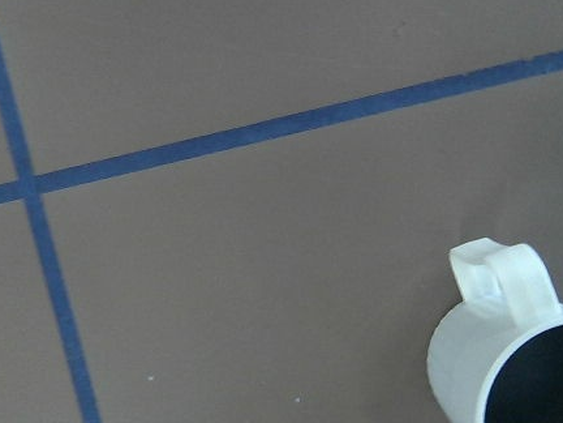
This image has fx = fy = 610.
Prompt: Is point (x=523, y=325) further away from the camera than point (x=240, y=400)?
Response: No

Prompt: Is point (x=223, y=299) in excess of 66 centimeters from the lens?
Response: No

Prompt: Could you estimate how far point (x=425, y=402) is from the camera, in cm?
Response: 31.4 centimeters

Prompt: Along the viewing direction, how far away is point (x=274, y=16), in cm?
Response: 31.6 centimeters

